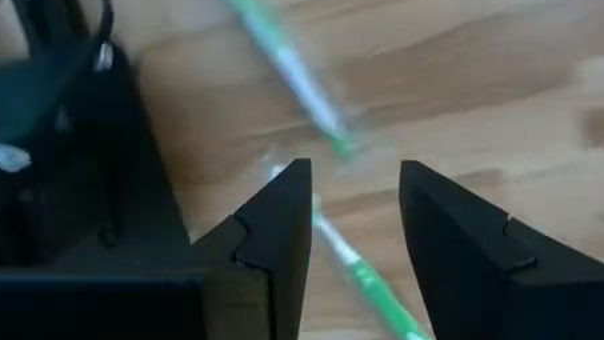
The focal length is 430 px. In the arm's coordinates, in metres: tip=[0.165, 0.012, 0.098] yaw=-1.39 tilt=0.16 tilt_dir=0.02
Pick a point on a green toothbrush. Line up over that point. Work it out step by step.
Green toothbrush: at (354, 263)
Where the gripper would land: (329, 104)
Gap right in the picture ≈ 0.015 m
Gap up in the picture ≈ -0.087 m
Picture right, in the arm's axes = (cos(yaw), sin(yaw)) = (cos(-1.39), sin(-1.39)) = (0.180, -0.984)
Picture up, in the arm's axes = (-sin(yaw), cos(yaw)) = (0.984, 0.180)
Move = gap right * picture right + gap up * picture up = 0.015 * (0.180, -0.984) + (-0.087) * (0.984, 0.180) = (-0.083, -0.030) m
Target = tip + move = (0.165, 0.012) + (-0.083, -0.030) = (0.082, -0.018) m
Length of the move = sqrt((-0.083)^2 + (-0.030)^2) = 0.088 m
Lined up to begin with (within 0.02 m)? 0.088 >= 0.02, so no
